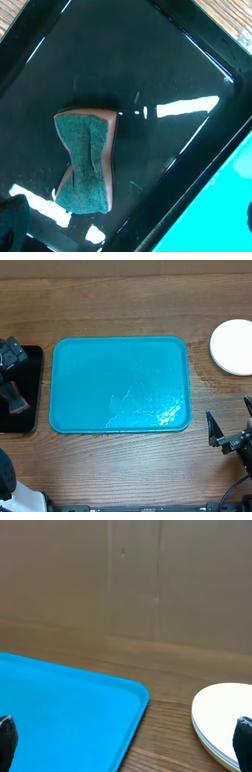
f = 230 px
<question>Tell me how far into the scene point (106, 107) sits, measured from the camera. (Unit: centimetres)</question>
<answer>21.7</answer>
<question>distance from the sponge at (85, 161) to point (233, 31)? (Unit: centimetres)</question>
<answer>18.2</answer>
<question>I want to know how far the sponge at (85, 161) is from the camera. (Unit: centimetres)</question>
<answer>19.6</answer>
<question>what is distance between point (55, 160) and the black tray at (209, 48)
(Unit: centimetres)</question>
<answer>18.1</answer>
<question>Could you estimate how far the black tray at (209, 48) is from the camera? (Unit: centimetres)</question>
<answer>20.6</answer>
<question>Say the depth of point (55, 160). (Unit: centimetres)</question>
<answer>22.6</answer>
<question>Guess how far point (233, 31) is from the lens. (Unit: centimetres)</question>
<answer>20.8</answer>
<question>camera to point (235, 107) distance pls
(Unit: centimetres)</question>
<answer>21.1</answer>
